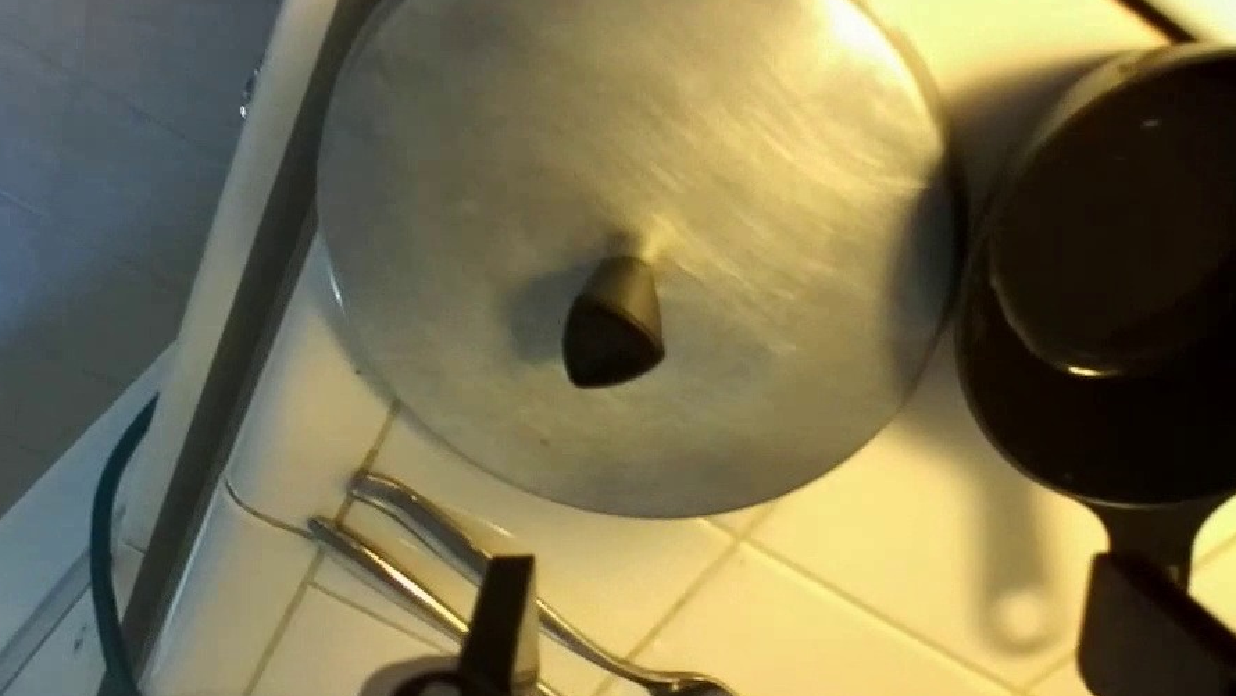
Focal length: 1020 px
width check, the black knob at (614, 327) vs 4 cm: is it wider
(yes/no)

No

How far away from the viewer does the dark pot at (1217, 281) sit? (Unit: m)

Roughly 0.243 m.

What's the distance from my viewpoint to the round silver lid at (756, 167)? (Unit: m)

0.222 m, roughly.

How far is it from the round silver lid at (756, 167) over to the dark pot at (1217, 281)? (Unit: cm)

roughly 11.6 cm

